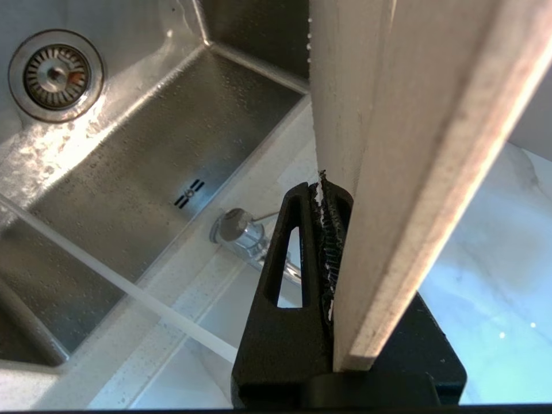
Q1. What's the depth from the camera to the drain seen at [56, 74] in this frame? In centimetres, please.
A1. 46.6 centimeters

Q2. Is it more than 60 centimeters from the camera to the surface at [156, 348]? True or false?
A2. false

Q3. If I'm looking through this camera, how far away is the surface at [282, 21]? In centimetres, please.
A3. 51.7 centimeters

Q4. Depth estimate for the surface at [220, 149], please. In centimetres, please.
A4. 54.6 centimeters

